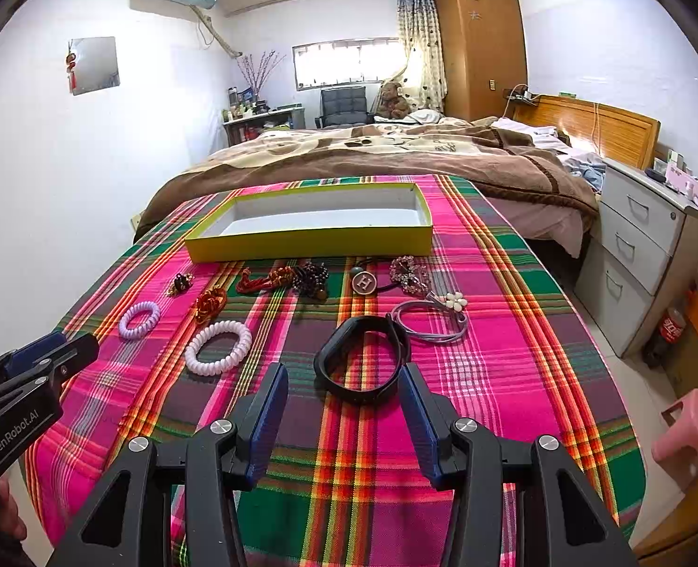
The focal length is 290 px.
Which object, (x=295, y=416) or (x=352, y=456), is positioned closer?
(x=352, y=456)

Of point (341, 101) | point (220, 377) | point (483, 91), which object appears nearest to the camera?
point (220, 377)

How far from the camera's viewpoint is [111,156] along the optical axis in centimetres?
113.8

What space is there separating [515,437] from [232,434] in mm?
146

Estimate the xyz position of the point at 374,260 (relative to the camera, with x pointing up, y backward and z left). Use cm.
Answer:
(2.3, -28.2, -2.5)

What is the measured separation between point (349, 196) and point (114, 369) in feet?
1.174

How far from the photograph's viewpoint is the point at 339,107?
8.269 feet

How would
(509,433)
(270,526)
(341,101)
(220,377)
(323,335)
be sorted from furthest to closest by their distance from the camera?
1. (341,101)
2. (323,335)
3. (220,377)
4. (509,433)
5. (270,526)

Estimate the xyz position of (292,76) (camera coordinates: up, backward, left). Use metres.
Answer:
(2.202, -2.451, 0.571)

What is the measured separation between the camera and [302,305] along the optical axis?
9.38 inches

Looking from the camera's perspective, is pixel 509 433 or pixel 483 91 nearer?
pixel 509 433

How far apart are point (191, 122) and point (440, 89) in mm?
2333

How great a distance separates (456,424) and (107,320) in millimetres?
348

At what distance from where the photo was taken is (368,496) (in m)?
0.111

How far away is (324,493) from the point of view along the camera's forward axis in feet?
0.374

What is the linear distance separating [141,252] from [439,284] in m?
0.434

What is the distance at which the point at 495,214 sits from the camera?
36.2 cm

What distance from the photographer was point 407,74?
2326 millimetres

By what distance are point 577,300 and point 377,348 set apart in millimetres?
1161

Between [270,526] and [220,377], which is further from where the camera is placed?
[220,377]

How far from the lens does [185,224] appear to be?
445 millimetres

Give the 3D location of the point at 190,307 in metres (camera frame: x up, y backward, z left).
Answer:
(-0.022, -0.248, 0.151)

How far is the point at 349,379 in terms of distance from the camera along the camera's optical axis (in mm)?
174
